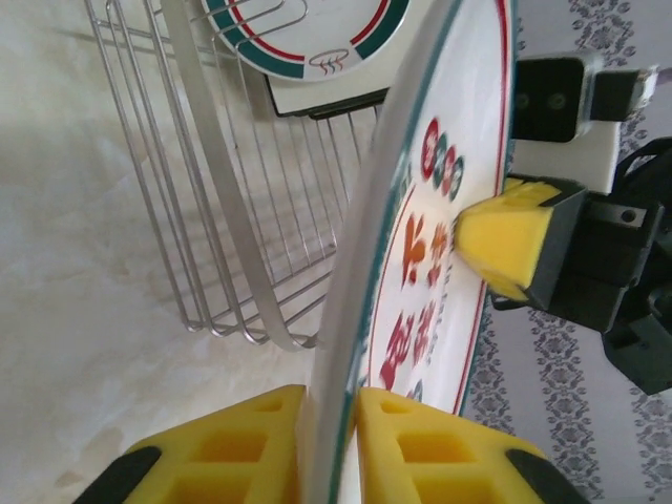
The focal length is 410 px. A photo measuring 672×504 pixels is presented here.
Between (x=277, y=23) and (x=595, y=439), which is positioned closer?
(x=277, y=23)

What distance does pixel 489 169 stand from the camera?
6.68 inches

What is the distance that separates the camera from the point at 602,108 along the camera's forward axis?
0.195 m

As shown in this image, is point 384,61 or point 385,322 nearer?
point 385,322

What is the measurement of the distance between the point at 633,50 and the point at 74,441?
0.782m

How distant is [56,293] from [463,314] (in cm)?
21.3

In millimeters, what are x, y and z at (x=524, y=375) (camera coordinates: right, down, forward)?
(362, 222, 761)

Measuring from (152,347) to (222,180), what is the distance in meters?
0.137

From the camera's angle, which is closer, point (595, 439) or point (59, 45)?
point (59, 45)

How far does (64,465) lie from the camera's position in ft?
0.697

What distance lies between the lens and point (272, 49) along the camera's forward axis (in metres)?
0.348

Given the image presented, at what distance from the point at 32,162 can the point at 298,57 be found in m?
0.222

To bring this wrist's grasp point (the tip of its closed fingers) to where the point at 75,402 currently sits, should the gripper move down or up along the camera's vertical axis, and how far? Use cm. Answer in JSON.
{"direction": "down", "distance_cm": 4.6}

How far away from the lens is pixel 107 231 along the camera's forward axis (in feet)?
0.828

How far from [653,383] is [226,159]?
0.311m

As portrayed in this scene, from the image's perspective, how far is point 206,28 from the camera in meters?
0.355

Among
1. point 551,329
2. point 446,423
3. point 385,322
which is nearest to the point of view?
point 446,423

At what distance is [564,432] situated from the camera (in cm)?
75.4

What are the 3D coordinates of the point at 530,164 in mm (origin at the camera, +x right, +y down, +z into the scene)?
(110, -50, 224)

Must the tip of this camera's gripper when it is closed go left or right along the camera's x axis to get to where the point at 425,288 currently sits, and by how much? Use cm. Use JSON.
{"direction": "right", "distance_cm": 3.2}

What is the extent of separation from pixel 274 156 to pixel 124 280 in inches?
8.41

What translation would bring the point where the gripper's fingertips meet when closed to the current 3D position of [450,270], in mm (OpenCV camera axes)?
(49, -28, 75)

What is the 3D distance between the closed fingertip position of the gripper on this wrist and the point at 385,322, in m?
0.024

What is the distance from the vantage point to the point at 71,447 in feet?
0.710

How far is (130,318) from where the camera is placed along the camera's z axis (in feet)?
0.843

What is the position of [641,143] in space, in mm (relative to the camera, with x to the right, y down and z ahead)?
(461, -166, 603)

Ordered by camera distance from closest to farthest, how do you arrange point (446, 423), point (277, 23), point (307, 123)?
point (446, 423), point (277, 23), point (307, 123)
